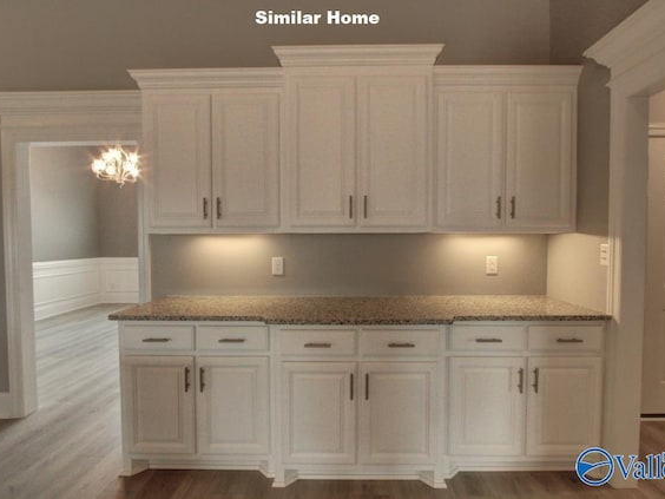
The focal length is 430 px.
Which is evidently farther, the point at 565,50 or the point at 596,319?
the point at 565,50

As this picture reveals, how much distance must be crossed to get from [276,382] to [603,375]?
1.93m

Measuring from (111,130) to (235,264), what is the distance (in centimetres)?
137

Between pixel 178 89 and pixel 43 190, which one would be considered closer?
pixel 178 89

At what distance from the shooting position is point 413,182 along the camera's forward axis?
278cm

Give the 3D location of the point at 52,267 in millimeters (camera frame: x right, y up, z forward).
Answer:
(-4645, -294, 7254)

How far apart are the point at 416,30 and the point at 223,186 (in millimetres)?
1845

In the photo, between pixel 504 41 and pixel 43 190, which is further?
pixel 43 190

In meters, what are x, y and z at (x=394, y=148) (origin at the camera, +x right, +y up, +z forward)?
(0.40, 0.65, 2.77)

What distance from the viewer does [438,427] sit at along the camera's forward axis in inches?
97.8

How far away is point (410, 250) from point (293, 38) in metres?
1.81

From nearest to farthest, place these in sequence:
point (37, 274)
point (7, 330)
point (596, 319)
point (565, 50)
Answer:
point (596, 319) < point (565, 50) < point (7, 330) < point (37, 274)

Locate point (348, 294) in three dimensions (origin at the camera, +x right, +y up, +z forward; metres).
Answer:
(0.12, -0.34, 3.22)

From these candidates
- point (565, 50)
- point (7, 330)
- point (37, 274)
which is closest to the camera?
point (565, 50)

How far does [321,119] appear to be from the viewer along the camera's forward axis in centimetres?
278

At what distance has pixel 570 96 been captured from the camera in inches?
109

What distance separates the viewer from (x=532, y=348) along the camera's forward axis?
251cm

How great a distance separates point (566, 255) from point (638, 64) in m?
1.24

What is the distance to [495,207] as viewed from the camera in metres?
2.80

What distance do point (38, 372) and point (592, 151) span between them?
17.6ft

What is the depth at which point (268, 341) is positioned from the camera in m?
2.54

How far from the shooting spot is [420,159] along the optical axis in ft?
9.08

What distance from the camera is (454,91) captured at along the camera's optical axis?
278 cm
